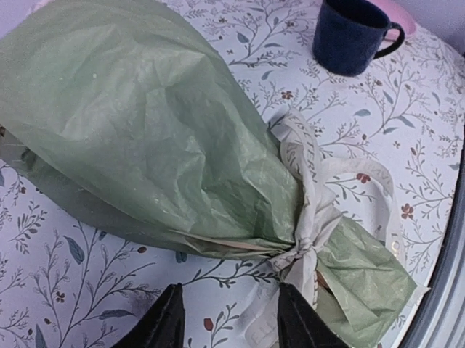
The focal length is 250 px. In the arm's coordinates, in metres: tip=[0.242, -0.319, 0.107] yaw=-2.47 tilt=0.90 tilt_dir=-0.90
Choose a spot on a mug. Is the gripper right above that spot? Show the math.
Mug: pixel (352, 27)
Going straight down, the gripper lands at: (231, 289)
Error right in the image: about 0.132 m
Error up in the image: about 0.239 m
Image right, in the arm's axes = (cos(yaw), sin(yaw)) = (cos(-2.47), sin(-2.47)) = (-0.783, -0.622)
Image up, in the arm's axes = (-sin(yaw), cos(yaw)) = (0.622, -0.783)
Move = error right * image right + error up * image up = 0.132 * (-0.783, -0.622) + 0.239 * (0.622, -0.783) = (0.045, -0.269) m
Goal = tip + move = (0.242, -0.319) + (0.045, -0.269) = (0.287, -0.588) m
Length of the move = sqrt(0.045^2 + (-0.269)^2) = 0.273 m
Lined up (within 0.02 m)? 0.273 >= 0.02, so no
